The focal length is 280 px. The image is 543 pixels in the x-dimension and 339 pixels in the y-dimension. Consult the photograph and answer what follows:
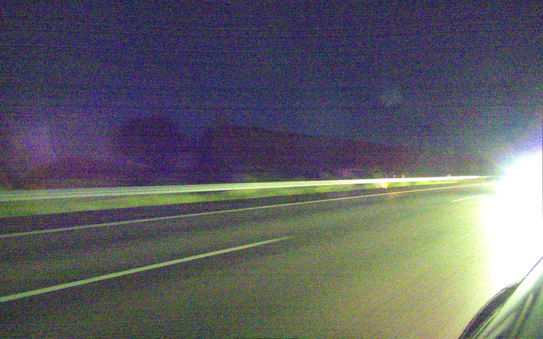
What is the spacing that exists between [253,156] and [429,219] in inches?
600

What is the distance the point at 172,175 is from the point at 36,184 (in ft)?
21.7

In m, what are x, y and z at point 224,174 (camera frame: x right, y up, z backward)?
(-3.02, -0.58, -19.75)

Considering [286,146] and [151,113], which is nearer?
[286,146]

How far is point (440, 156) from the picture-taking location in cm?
4711

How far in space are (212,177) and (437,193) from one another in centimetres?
1419

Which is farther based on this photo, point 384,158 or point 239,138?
point 384,158

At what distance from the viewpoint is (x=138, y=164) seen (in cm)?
4221

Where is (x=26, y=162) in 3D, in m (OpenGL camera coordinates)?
(-22.84, 0.36, -26.55)

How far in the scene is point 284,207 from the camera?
1090 centimetres

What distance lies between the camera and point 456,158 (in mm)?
52199

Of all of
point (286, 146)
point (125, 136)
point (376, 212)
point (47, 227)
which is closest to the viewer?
point (47, 227)

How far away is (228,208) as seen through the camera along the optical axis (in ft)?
33.6

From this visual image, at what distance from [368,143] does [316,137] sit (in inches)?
359

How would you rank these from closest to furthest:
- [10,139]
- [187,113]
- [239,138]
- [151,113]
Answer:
[187,113]
[239,138]
[10,139]
[151,113]

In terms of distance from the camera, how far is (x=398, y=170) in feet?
117

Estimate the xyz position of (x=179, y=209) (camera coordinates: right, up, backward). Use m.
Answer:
(-3.14, -1.47, -9.99)

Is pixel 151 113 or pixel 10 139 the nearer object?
pixel 10 139

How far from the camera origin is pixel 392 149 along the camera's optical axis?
3659cm

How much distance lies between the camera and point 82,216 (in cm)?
840

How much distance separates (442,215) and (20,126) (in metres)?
34.0

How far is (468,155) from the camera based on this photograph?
56564 millimetres

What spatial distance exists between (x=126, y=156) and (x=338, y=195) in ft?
113
